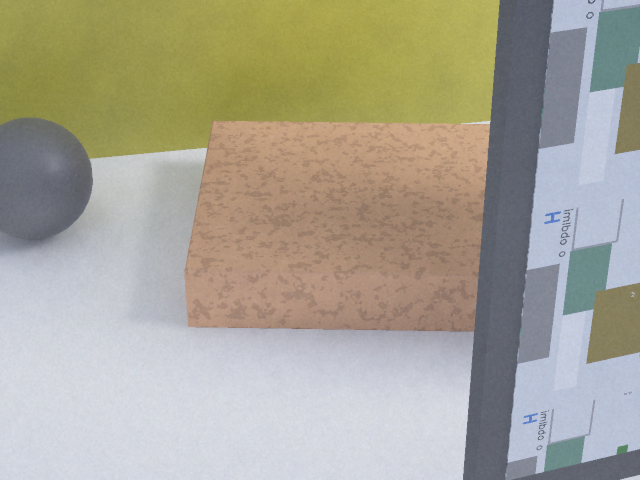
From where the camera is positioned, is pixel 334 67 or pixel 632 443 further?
pixel 334 67

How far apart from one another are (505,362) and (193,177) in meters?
0.37

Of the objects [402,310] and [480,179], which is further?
[480,179]

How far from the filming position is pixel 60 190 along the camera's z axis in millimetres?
628

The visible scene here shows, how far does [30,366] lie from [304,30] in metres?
0.23

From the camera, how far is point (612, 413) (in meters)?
0.39

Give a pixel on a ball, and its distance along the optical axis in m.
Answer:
(41,178), 0.623 m

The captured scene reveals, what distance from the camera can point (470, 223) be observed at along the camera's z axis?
0.61 m

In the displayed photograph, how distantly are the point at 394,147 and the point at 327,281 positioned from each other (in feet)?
0.36

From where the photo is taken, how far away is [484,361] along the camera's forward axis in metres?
0.36

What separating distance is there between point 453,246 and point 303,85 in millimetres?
160

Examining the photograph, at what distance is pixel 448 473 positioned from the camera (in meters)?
0.53

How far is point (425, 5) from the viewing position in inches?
27.84

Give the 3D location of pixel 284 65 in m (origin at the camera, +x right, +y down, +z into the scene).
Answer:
(-0.018, -0.089, 0.711)

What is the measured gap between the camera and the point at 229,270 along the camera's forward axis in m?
0.58

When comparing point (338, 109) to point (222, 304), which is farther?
point (338, 109)

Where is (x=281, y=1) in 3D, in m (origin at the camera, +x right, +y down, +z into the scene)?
(-0.019, -0.118, 0.691)

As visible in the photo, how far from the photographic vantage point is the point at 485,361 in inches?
14.15
